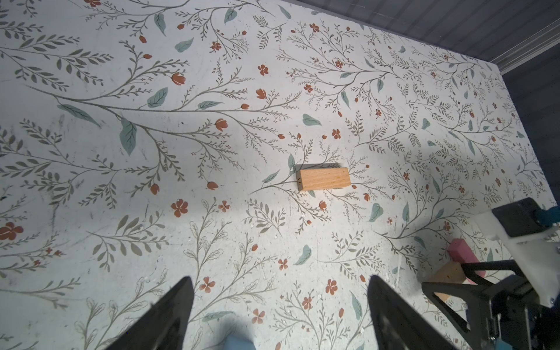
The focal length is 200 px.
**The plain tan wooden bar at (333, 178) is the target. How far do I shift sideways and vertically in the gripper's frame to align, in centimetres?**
7.5 cm to the right; 3.6 cm down.

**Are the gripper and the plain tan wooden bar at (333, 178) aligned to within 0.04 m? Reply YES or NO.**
NO

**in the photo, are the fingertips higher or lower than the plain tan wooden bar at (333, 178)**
Lower.

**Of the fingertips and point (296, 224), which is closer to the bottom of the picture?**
The fingertips.

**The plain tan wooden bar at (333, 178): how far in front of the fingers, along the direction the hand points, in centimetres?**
Approximately 17.6 cm.

